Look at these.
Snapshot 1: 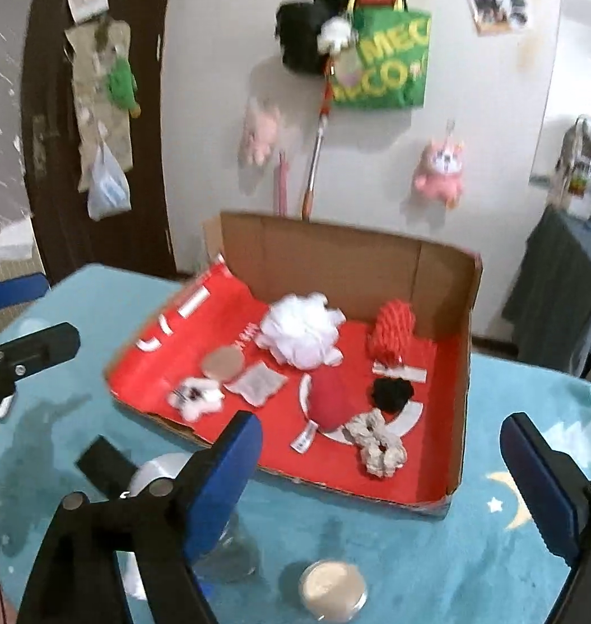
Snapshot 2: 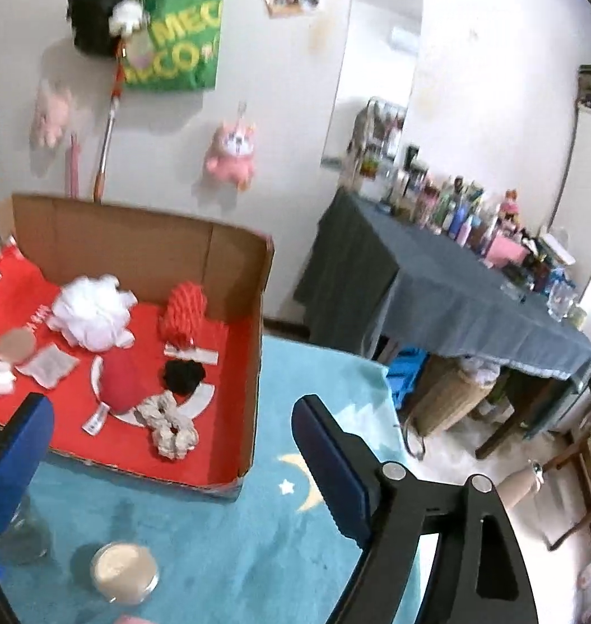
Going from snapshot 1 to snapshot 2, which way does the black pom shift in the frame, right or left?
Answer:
Left.
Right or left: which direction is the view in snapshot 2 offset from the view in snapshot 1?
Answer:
Right.
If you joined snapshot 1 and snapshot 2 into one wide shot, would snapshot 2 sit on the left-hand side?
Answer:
No.
